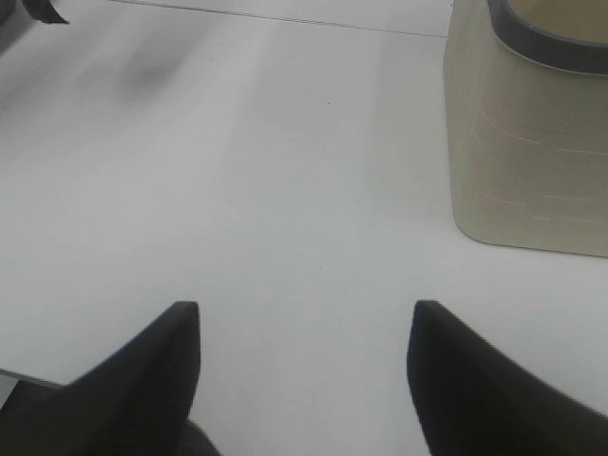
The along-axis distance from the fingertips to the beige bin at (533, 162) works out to 0.24 m.
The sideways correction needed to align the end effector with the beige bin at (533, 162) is 0.17 m right.
